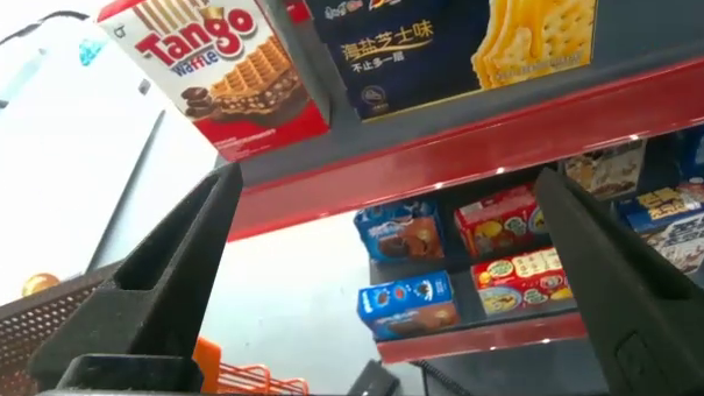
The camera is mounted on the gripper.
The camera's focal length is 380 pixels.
depth at the navy box located at (453, 39): 0.231m.
dist the navy box located at (453, 39) to the red wafer box located at (219, 62): 0.150m.
the red wafer box located at (219, 62) camera range: 0.251m.
viewer distance to pixel (502, 249): 0.593m.
distance between pixel (678, 304) and pixel (649, 381): 0.017m.
range to pixel (328, 33): 0.233m.
range to pixel (225, 308): 1.400m.
pixel (111, 192) depth: 2.036m.
